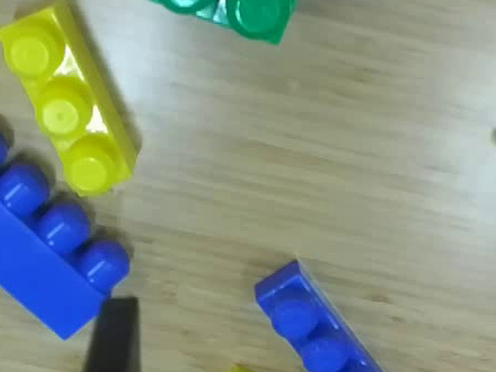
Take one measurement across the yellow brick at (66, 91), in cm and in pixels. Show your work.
Actual span ≈ 9.1 cm
Opposite edges: (28, 15), (113, 186)
Span in the image = sqrt((113 - 28)^2 + (186 - 15)^2) = 191 px
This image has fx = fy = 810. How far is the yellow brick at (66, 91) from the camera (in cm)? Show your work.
Depth = focal length * actual span / span in the image = 810 * 9.1 / 191 = 38.6 cm
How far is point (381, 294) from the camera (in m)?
0.497
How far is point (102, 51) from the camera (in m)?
0.434
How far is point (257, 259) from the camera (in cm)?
48.5
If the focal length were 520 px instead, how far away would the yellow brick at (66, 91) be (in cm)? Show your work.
Depth = focal length * actual span / span in the image = 520 * 9.1 / 191 = 24.8 cm
